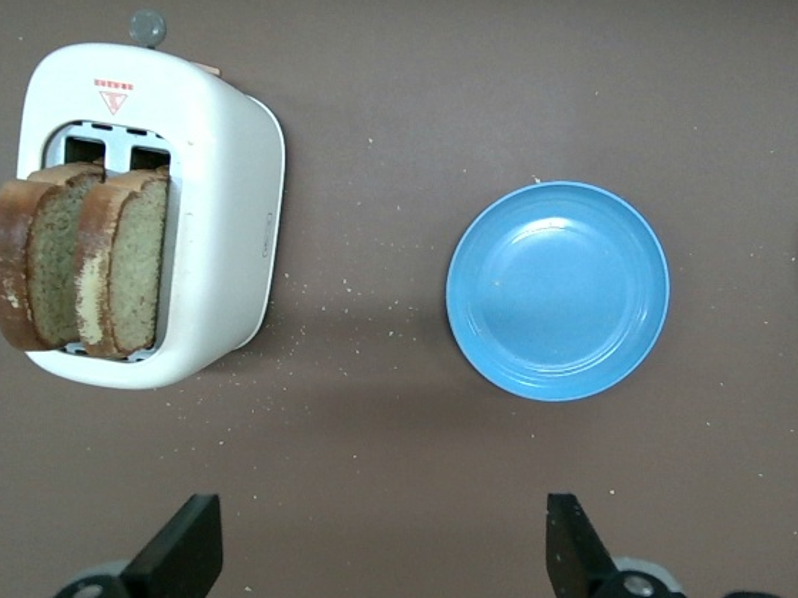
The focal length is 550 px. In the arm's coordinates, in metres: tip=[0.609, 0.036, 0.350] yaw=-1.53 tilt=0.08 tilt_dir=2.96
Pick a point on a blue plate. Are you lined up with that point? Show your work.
Blue plate: pixel (560, 275)
Spot straight below the gripper: (416, 300)
Error right in the image: about 0.133 m
Error up in the image: about 0.022 m
Image right, in the arm's axes = (cos(yaw), sin(yaw)) = (cos(-1.53), sin(-1.53)) = (0.041, -0.999)
Image up, in the arm's axes = (-sin(yaw), cos(yaw)) = (0.999, 0.041)
Move = error right * image right + error up * image up = 0.133 * (0.041, -0.999) + 0.022 * (0.999, 0.041) = (0.027, -0.132) m
Goal = tip + move = (0.609, 0.036) + (0.027, -0.132) = (0.636, -0.096) m
Distance to move = sqrt(0.027^2 + (-0.132)^2) = 0.135 m
Lined up (within 0.02 m)? 0.135 >= 0.02, so no
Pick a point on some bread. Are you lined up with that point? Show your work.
Bread: pixel (37, 211)
Spot straight below the gripper: (416, 300)
Error right in the image: about -0.192 m
Error up in the image: about 0.090 m
Image right, in the arm's axes = (cos(yaw), sin(yaw)) = (cos(-1.53), sin(-1.53)) = (0.041, -0.999)
Image up, in the arm's axes = (-sin(yaw), cos(yaw)) = (0.999, 0.041)
Move = error right * image right + error up * image up = -0.192 * (0.041, -0.999) + 0.090 * (0.999, 0.041) = (0.082, 0.195) m
Goal = tip + move = (0.609, 0.036) + (0.082, 0.195) = (0.691, 0.231) m
Distance to move = sqrt(0.082^2 + 0.195^2) = 0.212 m
Lined up (within 0.02 m)? 0.212 >= 0.02, so no
